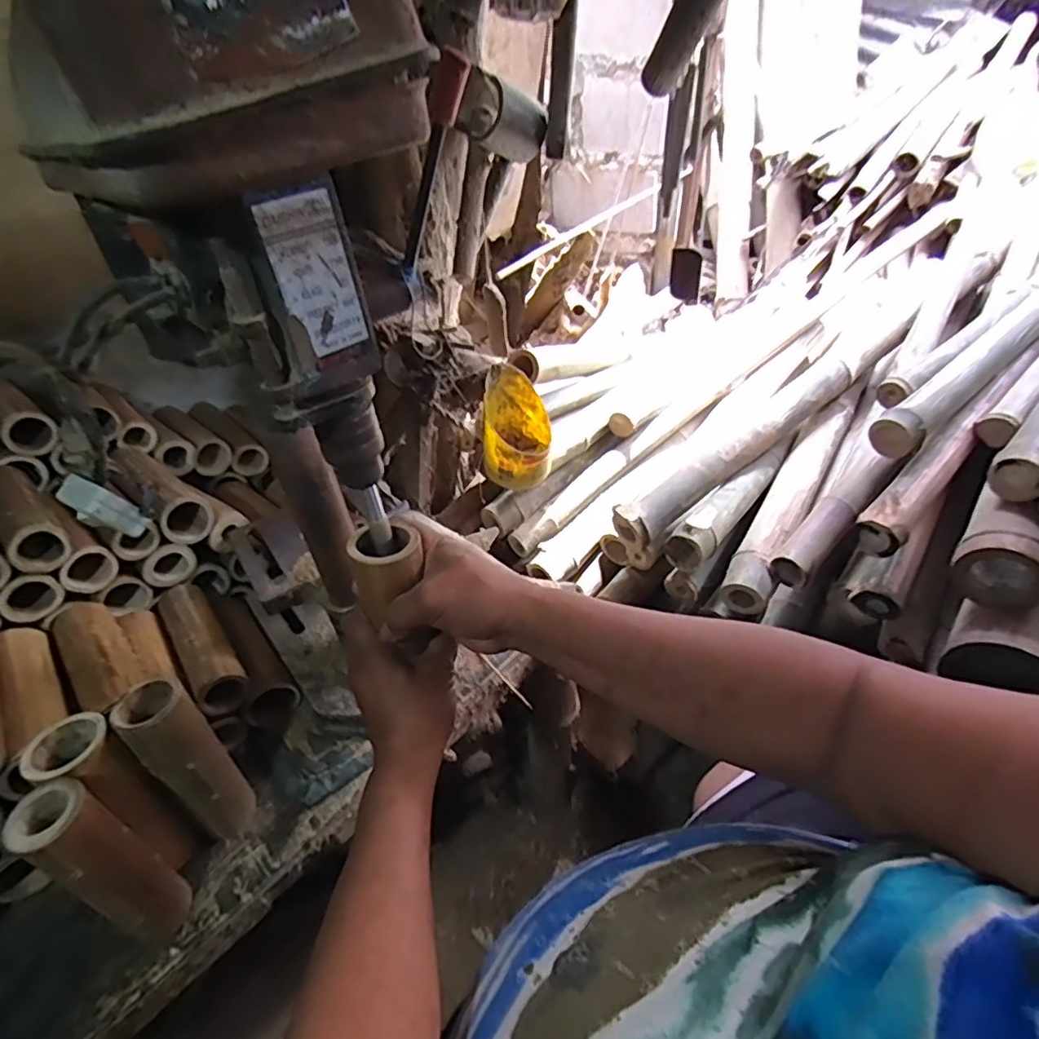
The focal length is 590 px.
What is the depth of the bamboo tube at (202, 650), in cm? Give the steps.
Edge pixels: (171, 588), (233, 713)
True size ≈ 15.2 cm
Apparent size = sqrt((233 - 171)^2 + (713 - 588)^2) = 140 px
Depth = focal length * true size / apparent size = 590 * 15.2 / 140 = 64.1 cm
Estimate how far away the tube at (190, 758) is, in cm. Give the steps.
Edge pixels: (132, 688), (249, 829)
True size ≈ 16.1 cm
Apparent size = sqrt((249 - 132)^2 + (829 - 688)^2) = 183 px
Depth = focal length * true size / apparent size = 590 * 16.1 / 183 = 51.9 cm
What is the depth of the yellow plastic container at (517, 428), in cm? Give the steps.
Edge pixels: (515, 367), (512, 491)
True size ≈ 16.4 cm
Apparent size = sqrt((515 - 512)^2 + (491 - 367)^2) = 124 px
Depth = focal length * true size / apparent size = 590 * 16.4 / 124 = 78.0 cm
